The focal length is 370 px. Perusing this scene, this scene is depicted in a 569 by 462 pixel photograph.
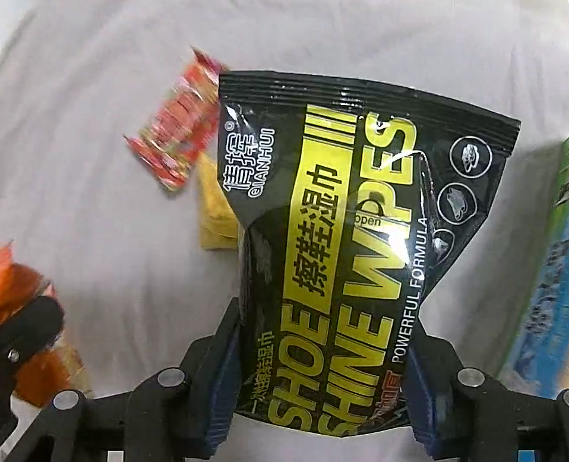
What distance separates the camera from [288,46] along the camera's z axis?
0.30 meters

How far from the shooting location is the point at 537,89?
238mm

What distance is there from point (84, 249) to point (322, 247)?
1.067 ft

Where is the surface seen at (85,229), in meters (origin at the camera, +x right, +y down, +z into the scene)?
(-0.204, 0.001, 0.335)

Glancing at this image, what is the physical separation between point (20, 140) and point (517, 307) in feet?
1.86

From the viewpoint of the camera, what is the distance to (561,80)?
231 mm

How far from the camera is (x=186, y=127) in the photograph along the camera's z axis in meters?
0.29

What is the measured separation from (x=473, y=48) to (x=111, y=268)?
0.39m

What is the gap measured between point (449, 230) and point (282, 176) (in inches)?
1.77

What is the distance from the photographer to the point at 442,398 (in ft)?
0.23

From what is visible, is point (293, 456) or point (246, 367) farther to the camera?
point (293, 456)

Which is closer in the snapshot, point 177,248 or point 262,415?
point 262,415

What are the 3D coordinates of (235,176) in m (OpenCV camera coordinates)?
(-0.013, -0.015, 0.097)

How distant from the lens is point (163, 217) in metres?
0.31

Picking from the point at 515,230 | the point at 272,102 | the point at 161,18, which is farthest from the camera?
the point at 161,18

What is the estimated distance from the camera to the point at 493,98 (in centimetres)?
24.9

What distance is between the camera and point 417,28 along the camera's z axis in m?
0.27

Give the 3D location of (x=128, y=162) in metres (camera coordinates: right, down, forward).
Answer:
(-0.153, -0.065, 0.329)

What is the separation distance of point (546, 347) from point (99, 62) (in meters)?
0.49

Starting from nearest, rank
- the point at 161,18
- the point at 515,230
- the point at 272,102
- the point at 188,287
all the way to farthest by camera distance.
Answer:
the point at 272,102 < the point at 515,230 < the point at 188,287 < the point at 161,18

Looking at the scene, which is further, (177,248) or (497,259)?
(177,248)

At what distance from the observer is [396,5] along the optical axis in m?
0.28

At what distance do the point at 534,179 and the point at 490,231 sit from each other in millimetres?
59
